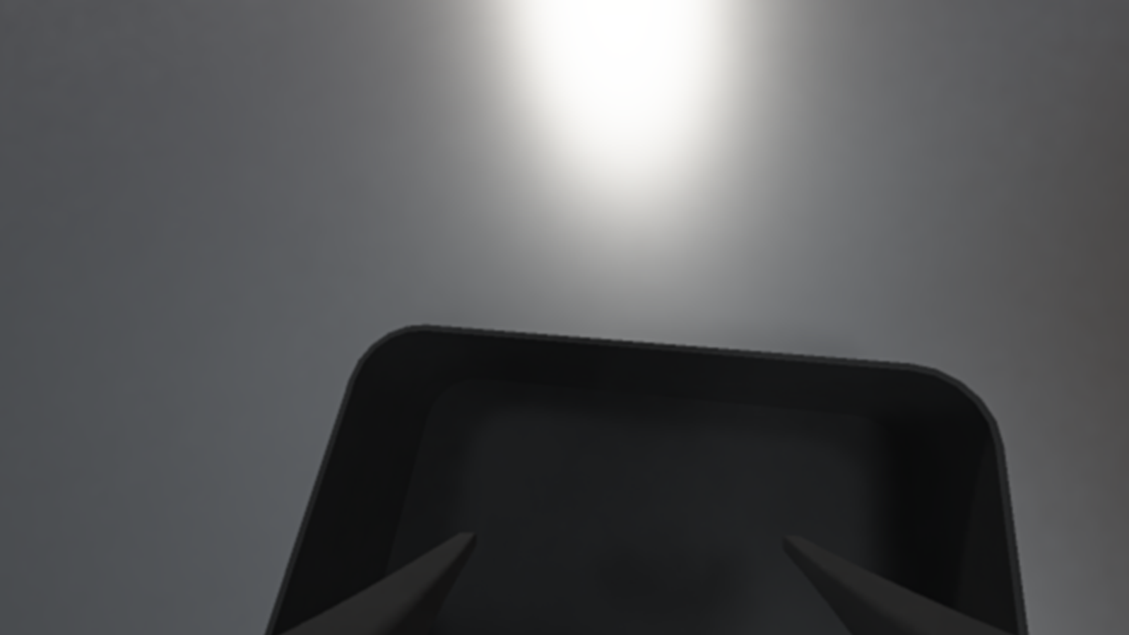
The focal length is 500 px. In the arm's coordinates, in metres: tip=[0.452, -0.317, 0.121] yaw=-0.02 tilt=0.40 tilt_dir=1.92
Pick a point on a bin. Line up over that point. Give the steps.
Bin: pixel (654, 560)
Going straight down, the gripper lands at: (652, 544)
Offset right in the picture ≈ 0.001 m
Offset up in the picture ≈ -0.008 m
Picture right, in the arm's axes = (cos(yaw), sin(yaw)) = (cos(-0.02), sin(-0.02)) = (1.000, -0.020)
Picture up, in the arm's axes = (-sin(yaw), cos(yaw)) = (0.020, 1.000)
Move = offset right * picture right + offset up * picture up = 0.001 * (1.000, -0.020) + (-0.008) * (0.020, 1.000) = (0.001, -0.008) m
New position = tip + move = (0.452, -0.317) + (0.001, -0.008) = (0.453, -0.325) m
Distance to move = sqrt(0.001^2 + (-0.008)^2) = 0.008 m
Lined up to begin with (within 0.02 m)? 0.008 < 0.02, so yes
